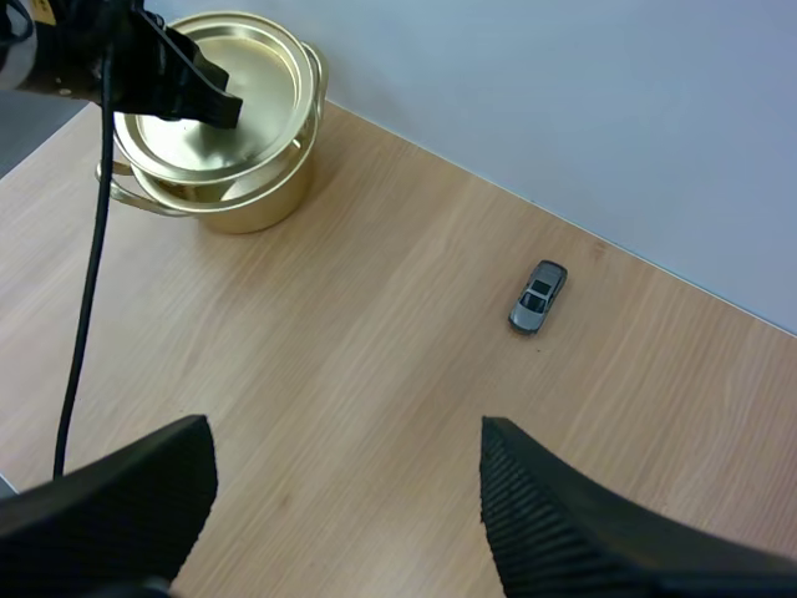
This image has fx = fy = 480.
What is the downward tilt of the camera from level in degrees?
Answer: 66
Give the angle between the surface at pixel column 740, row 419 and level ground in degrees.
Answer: 0
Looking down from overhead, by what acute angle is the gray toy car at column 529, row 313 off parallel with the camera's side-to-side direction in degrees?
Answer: 58
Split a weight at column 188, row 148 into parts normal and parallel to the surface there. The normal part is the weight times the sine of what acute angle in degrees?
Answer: 79
